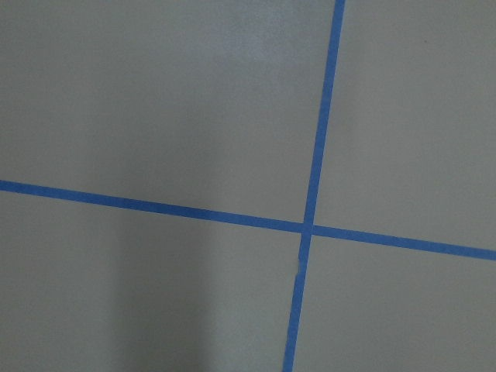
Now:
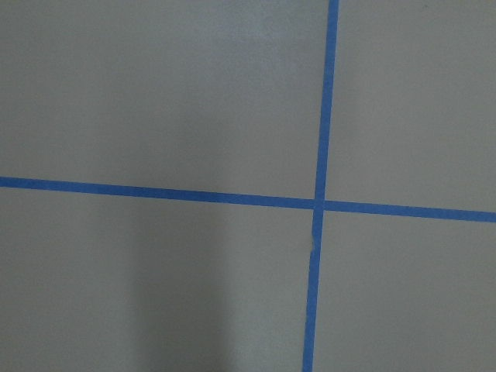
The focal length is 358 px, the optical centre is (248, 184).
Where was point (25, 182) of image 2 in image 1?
[13, 186]
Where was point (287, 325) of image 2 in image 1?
[268, 347]
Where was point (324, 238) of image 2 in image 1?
[310, 262]
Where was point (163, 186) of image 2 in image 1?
[153, 199]
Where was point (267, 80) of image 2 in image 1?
[265, 101]
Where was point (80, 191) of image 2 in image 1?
[69, 198]
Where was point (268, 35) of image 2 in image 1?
[269, 57]
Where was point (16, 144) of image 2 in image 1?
[7, 147]
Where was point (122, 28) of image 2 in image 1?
[123, 38]
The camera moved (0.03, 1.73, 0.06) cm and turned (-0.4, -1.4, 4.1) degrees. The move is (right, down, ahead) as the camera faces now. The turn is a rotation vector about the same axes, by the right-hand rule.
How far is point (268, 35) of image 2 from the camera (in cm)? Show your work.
Match in image 1: (269, 57)
Lens distortion: small
Without the rotation = (269, 57) rotated by (0.4, 1.4, -4.1) degrees = (269, 53)
Disparity in y = 53 - 35 = 18 px
Pixels from centre = 53 - 184 = -131 px
Depth = (focal length * move down - pixels from centre * move ahead) / disparity = (358 * 1.73 - (-131) * 0.06) / 18 = (619.34 - (-7.86)) / 18 = 627.2 / 18 = 34.8 cm
